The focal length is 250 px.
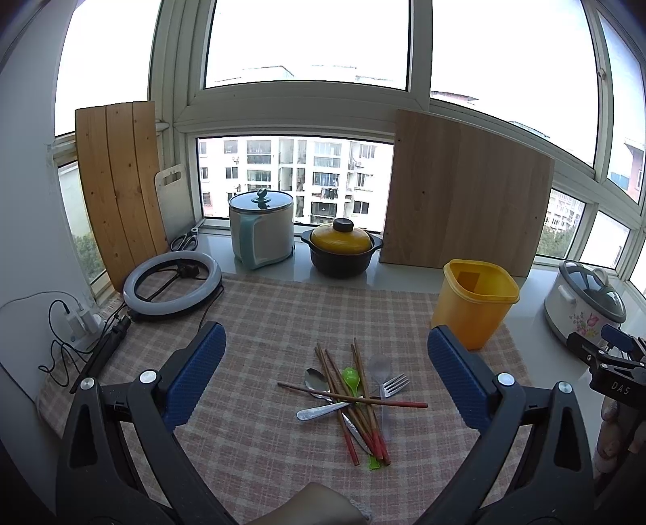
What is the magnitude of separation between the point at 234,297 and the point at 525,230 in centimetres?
84.2

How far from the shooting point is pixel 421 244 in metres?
0.643

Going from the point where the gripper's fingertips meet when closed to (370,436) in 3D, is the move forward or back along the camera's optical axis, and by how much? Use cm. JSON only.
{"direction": "forward", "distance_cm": 13.0}

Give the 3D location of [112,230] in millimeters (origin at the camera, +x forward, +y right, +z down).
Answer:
(421, -492, -56)

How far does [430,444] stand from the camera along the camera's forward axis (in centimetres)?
24.9

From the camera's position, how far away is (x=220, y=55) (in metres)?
0.514

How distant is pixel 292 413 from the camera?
0.973 feet

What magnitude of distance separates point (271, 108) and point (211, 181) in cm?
33.4

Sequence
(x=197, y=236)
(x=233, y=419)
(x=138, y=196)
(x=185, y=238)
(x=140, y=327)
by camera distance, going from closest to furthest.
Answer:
(x=233, y=419)
(x=140, y=327)
(x=138, y=196)
(x=185, y=238)
(x=197, y=236)

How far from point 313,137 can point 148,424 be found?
28.78 inches

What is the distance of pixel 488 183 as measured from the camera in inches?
21.80

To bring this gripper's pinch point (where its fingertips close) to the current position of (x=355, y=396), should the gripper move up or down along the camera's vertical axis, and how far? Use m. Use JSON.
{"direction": "down", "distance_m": 0.177}

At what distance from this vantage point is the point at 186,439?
0.229 metres

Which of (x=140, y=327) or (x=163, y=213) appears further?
(x=163, y=213)

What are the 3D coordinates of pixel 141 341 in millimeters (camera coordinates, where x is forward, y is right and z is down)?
(358, -347, 165)

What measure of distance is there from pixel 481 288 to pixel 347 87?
1.868 ft

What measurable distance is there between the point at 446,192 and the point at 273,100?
1.697 feet

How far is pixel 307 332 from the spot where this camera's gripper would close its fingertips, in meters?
0.329

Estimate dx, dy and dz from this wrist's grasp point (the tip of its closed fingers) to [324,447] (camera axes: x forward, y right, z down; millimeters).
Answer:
(122, 1, 217)

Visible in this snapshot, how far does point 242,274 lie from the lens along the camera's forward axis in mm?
579

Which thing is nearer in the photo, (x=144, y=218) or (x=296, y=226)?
(x=144, y=218)

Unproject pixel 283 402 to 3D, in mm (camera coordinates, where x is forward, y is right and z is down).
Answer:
(313, -59, 214)

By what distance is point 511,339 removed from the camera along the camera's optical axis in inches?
16.05

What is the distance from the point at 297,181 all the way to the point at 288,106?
0.785ft

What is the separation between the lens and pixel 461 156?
0.538 m

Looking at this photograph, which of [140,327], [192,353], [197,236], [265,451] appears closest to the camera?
[192,353]

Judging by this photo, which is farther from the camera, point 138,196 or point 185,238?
point 185,238
